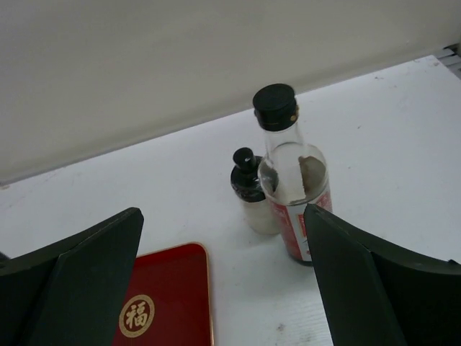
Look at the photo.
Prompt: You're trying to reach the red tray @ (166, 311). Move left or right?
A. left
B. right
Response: A. left

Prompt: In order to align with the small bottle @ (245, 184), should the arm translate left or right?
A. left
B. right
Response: B. right

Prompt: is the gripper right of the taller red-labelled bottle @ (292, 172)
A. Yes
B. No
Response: B. No

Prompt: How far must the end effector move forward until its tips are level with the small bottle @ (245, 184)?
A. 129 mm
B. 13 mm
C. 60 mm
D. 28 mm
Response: A. 129 mm

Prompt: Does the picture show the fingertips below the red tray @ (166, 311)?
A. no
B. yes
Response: A. no

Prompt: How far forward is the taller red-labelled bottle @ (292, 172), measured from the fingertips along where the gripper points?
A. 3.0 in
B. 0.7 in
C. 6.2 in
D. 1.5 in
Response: A. 3.0 in

